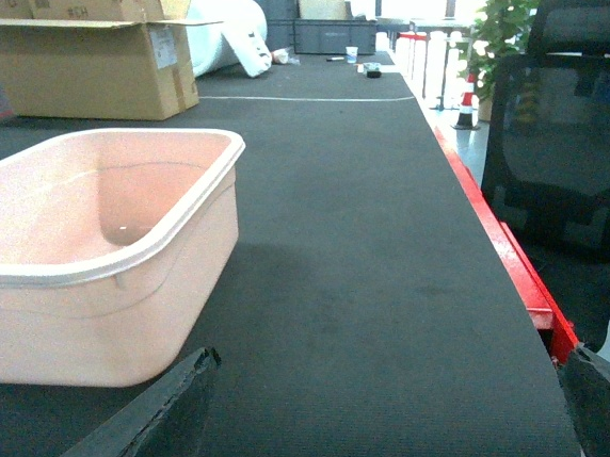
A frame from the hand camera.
Q: how far in front of the tool tip is the box near (116, 307), along the approach
[A] 356 millimetres
[B] 754 millimetres
[C] 168 millimetres
A: [C]
Q: Estimate the left/right move needed to align the gripper with the box near (116, 307).
[A] 178 millimetres right
[B] 178 millimetres left
A: [B]
